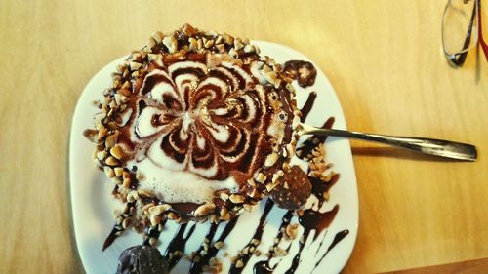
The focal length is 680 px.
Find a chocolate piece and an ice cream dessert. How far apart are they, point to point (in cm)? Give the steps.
Chocolate piece: pixel (142, 261), depth ≈ 37.9 cm
Ice cream dessert: pixel (195, 128), depth ≈ 36.9 cm
Difference in the image plane ≈ 8.1 cm
Depth difference = 37.9 − 36.9 = 1.0 cm
Distance = √(difference in the image plane² + depth difference²) = √(8.1² + 1.0²) = 8.2 cm
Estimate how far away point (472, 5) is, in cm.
52.2
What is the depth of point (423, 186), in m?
0.472
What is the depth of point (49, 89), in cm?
44.6
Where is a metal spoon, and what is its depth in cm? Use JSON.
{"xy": [402, 141], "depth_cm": 46.0}
